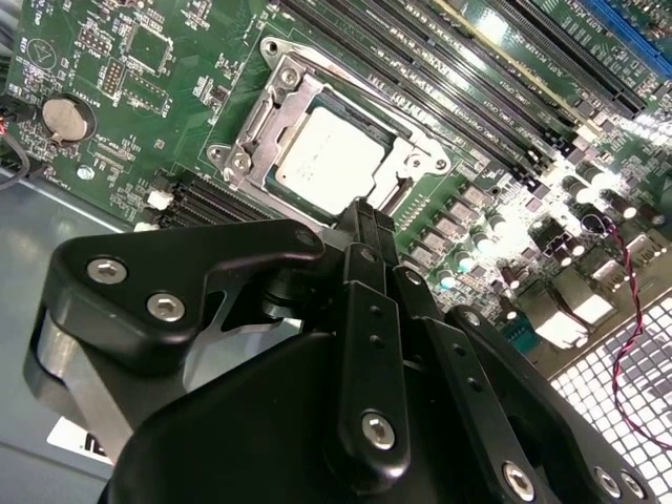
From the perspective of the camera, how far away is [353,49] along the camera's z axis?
0.174 m

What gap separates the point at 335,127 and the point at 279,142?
0.027 meters

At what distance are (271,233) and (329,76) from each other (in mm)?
101

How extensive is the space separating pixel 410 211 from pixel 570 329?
0.104m

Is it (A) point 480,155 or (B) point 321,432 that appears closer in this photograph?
(B) point 321,432

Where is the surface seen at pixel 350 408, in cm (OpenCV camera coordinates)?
(0.2, 2.5, 6.6)

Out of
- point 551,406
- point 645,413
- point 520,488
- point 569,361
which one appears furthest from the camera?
point 569,361

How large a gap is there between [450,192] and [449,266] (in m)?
0.044

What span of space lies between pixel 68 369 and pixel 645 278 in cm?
24.2

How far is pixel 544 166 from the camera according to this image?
0.185 m

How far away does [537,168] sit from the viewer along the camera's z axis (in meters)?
0.186

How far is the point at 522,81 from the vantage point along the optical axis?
0.178m

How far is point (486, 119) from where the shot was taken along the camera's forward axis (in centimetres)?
18.8

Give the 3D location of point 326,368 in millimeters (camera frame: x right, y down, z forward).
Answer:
(-2, 23, 81)

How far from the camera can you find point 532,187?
187 mm

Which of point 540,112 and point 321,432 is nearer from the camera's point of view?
point 321,432

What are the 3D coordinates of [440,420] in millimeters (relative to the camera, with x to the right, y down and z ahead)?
(21, 33, 80)

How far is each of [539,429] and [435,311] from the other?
0.037 metres

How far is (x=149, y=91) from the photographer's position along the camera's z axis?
188 mm

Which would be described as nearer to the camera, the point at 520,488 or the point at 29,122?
the point at 520,488

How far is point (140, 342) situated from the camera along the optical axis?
0.220 feet

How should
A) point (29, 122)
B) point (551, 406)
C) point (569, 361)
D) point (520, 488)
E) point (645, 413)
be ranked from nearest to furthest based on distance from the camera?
point (520, 488), point (551, 406), point (645, 413), point (29, 122), point (569, 361)

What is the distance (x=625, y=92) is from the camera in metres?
0.173
